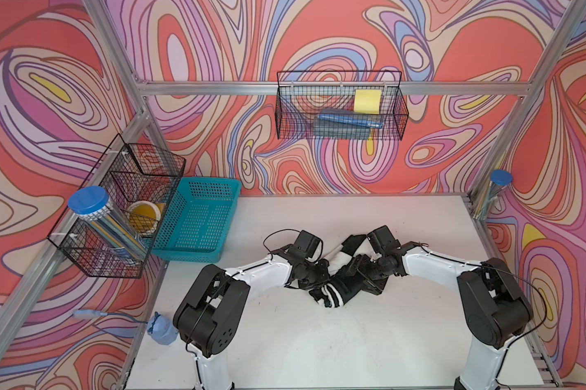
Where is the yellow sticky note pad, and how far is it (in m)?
(365, 101), 0.909 m
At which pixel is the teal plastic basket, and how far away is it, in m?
(195, 226), 1.129 m
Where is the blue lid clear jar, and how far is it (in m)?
(91, 204), 0.574 m
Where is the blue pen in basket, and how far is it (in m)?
(340, 118), 0.894 m
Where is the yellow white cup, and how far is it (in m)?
(144, 216), 0.715 m
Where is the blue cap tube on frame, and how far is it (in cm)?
(499, 180), 103.7 cm
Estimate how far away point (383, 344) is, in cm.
86.0
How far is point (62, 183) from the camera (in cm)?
66.5
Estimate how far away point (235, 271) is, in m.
0.559
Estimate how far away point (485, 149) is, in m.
1.103
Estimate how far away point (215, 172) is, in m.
1.179
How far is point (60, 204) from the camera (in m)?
0.641
